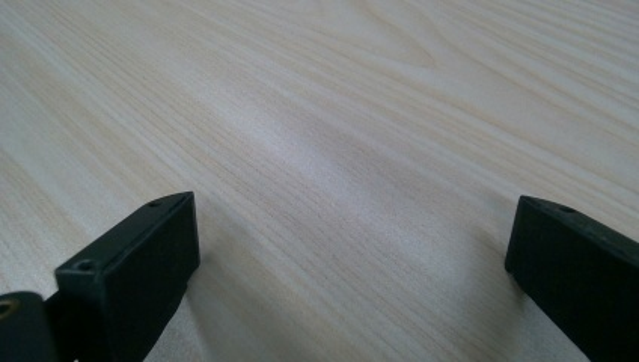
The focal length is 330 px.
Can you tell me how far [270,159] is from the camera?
0.115m

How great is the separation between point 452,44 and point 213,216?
0.121m

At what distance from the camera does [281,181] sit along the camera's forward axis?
11.1cm

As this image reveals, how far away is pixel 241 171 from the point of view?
0.370 feet

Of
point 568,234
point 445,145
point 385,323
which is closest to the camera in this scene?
point 568,234

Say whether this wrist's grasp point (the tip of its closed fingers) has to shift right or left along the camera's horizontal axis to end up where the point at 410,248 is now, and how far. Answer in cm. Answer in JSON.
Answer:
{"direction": "right", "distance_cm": 1.9}

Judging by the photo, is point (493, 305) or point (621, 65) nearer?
point (493, 305)

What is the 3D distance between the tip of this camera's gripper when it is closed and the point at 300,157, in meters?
0.021

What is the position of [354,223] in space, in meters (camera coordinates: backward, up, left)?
(-0.104, -0.014, -0.011)

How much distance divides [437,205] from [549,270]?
0.135 feet

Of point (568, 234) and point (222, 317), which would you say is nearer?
point (568, 234)

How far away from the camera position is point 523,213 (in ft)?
0.248

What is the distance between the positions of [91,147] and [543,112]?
16.9 cm

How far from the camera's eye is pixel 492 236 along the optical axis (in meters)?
0.102

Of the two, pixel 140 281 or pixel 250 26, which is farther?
pixel 250 26

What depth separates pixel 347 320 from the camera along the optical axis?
9.1 cm

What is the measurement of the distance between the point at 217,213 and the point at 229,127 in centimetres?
3.4

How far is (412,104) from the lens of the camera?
0.126 meters

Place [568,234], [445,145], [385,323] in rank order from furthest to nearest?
[445,145] > [385,323] > [568,234]

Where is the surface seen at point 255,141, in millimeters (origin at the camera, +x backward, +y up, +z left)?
(-118, 14, 23)

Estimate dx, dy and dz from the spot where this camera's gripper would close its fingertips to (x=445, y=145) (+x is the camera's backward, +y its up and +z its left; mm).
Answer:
(-5, 19, -36)

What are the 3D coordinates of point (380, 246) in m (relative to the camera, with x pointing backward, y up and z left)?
(-0.100, -0.020, -0.019)

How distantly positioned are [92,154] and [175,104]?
0.034 metres

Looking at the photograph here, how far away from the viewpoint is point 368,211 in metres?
0.105

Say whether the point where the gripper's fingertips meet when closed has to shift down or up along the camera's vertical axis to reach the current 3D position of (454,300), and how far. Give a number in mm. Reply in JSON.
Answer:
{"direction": "down", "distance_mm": 28}

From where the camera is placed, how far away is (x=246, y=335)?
3.50 inches

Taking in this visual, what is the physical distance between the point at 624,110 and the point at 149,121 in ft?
0.590
